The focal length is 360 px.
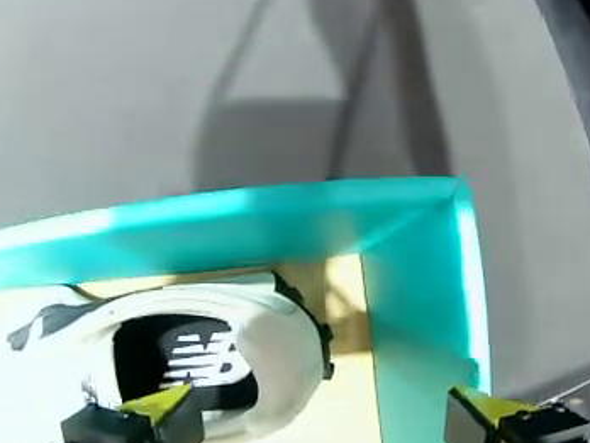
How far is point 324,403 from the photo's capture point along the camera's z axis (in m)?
0.228

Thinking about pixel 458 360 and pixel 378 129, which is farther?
pixel 378 129

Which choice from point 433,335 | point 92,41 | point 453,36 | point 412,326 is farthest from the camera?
point 453,36

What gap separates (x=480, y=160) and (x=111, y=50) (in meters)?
0.340

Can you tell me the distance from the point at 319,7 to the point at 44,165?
0.273m

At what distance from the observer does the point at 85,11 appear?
0.275 metres

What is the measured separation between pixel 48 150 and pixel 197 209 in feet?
0.779

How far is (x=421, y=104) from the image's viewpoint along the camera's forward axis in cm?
27.8

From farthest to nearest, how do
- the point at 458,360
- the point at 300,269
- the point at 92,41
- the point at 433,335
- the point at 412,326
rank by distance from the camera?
the point at 92,41
the point at 300,269
the point at 412,326
the point at 433,335
the point at 458,360

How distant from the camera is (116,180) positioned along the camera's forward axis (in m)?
0.250

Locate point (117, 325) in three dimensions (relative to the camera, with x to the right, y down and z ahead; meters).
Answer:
(-0.080, 0.043, 0.142)

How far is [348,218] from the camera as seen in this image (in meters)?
0.135

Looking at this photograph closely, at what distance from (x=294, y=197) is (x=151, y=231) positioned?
0.166 ft

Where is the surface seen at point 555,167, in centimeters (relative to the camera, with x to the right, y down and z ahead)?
(25.1, -6.1, 28.2)

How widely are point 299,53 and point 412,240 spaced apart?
0.198 m

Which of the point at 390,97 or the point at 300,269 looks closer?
the point at 300,269

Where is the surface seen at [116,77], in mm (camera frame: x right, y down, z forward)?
(-155, -126, 264)

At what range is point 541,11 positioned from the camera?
4.353ft

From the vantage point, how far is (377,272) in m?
0.214

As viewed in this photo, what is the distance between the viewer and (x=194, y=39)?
273 millimetres

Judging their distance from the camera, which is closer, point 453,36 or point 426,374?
point 426,374

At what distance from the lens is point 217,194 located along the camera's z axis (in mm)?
111

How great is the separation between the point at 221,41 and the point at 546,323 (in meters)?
0.378
